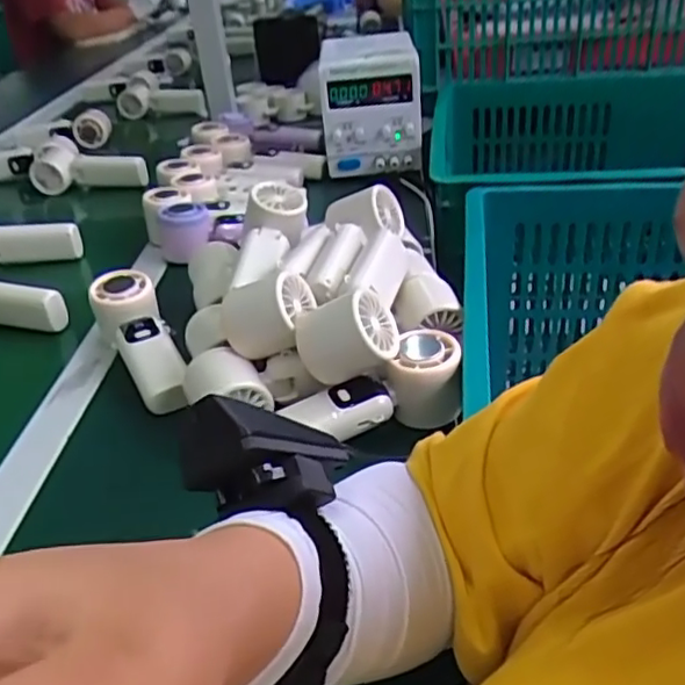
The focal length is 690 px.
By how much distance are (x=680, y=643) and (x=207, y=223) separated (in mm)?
661

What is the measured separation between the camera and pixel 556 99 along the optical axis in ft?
3.542

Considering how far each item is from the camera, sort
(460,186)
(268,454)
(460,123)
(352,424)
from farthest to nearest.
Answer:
(460,123) → (460,186) → (352,424) → (268,454)

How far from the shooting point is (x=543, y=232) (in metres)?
0.754

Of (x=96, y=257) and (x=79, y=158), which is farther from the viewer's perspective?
(x=96, y=257)

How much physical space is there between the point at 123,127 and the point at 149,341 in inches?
39.58

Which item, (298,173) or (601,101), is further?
(601,101)

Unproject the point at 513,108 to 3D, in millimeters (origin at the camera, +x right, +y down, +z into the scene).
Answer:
(266, -363, 1084)

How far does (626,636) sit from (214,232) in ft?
2.093

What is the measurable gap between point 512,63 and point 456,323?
0.710m

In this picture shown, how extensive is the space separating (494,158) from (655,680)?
1039 millimetres

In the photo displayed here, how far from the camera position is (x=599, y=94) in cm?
105.2

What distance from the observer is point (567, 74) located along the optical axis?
109.3 centimetres

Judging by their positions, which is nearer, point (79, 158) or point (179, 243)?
point (179, 243)

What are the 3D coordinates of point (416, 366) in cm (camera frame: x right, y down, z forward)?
(5.1, 1.7, 47.9)

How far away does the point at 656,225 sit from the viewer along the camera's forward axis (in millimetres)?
735

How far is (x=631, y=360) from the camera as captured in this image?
0.250m

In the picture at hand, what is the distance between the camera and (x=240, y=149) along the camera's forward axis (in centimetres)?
95.4

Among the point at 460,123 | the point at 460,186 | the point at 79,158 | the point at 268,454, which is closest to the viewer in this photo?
the point at 268,454

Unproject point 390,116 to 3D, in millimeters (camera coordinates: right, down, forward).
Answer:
(60, -281, 869)

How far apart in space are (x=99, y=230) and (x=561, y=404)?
3.133 ft

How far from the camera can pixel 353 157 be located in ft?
2.963

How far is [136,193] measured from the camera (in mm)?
1016
